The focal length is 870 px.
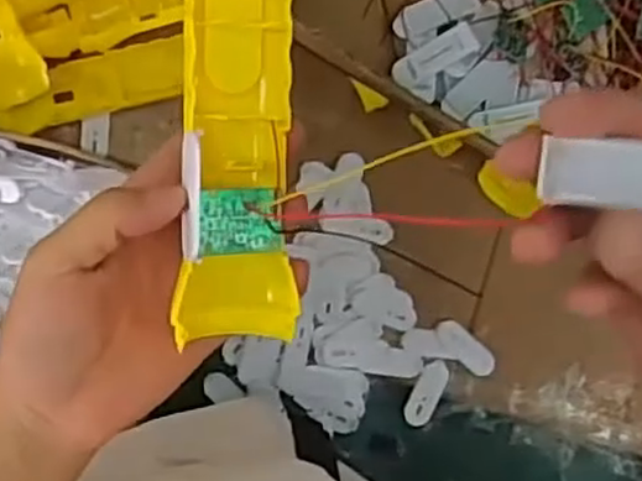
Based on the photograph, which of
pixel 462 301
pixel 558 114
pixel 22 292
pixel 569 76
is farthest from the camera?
pixel 462 301

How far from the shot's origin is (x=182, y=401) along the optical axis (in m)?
0.612

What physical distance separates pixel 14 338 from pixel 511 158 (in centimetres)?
19.2

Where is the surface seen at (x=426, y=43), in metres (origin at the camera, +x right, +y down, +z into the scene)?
(0.068, -0.129, 0.573)

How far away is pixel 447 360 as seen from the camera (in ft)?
2.104

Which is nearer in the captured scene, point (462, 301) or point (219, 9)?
point (219, 9)

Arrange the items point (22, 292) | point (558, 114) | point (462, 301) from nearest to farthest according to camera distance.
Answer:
1. point (558, 114)
2. point (22, 292)
3. point (462, 301)

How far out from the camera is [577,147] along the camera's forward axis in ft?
0.898

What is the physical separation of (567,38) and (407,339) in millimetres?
233

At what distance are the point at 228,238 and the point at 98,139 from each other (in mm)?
310

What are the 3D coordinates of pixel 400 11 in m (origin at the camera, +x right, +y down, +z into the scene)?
(0.052, -0.150, 0.574)

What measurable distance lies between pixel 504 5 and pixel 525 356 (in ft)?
0.816

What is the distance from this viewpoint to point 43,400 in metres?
0.324

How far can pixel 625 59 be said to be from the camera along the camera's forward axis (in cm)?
59.8

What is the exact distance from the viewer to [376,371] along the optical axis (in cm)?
63.3

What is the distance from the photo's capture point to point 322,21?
0.566 metres

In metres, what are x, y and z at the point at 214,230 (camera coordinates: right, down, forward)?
(-0.041, -0.004, 0.333)

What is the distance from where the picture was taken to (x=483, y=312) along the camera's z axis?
0.637 m

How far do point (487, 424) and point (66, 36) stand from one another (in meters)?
0.407

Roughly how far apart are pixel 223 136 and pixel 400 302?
0.314 metres

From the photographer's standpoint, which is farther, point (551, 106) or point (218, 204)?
point (218, 204)

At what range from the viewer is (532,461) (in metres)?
0.650
